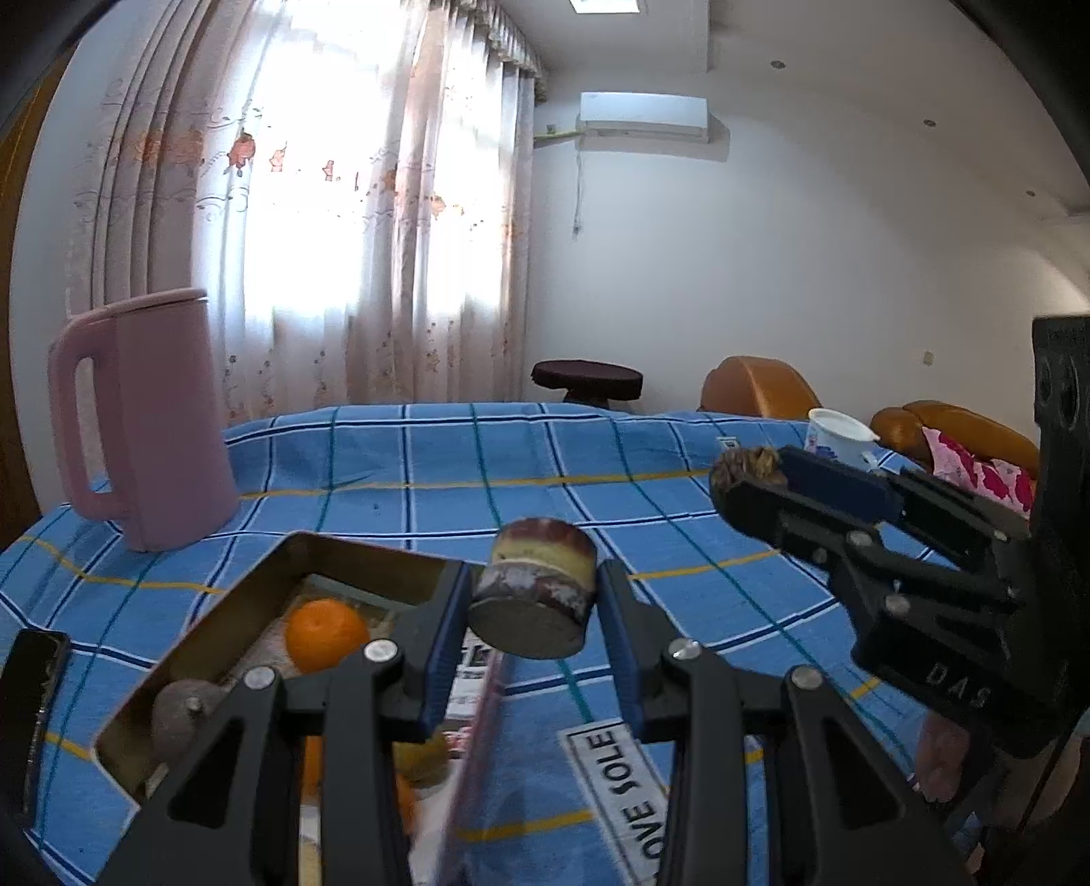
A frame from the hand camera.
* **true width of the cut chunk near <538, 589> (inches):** 1.3
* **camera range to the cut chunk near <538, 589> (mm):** 101
